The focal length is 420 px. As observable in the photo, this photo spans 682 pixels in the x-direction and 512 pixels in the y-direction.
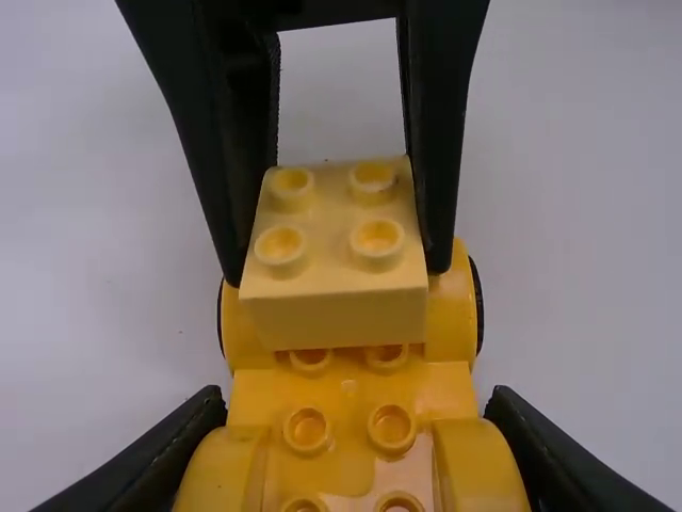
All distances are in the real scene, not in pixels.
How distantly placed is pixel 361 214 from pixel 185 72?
0.040m

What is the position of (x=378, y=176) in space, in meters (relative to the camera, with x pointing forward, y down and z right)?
(0.088, -0.018, 0.006)

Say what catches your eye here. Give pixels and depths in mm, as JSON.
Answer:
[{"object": "pale block", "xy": [335, 312], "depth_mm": 77}]

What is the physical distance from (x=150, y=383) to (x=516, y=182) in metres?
0.139

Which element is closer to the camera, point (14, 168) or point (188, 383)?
point (188, 383)

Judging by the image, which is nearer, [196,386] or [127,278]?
[196,386]

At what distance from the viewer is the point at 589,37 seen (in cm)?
22.0

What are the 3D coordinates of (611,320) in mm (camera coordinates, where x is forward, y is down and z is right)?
(116, 17, 73)

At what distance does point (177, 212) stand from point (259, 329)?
0.317 feet

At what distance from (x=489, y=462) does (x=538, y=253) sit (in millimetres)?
84

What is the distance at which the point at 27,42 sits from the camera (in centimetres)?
27.4

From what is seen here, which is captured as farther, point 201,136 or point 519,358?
point 519,358

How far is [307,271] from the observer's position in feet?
0.251

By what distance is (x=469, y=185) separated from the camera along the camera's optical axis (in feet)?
0.509

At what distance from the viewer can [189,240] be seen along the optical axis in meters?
0.148

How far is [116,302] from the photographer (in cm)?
13.3

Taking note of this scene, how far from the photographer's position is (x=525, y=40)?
224mm

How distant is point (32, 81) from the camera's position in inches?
9.37
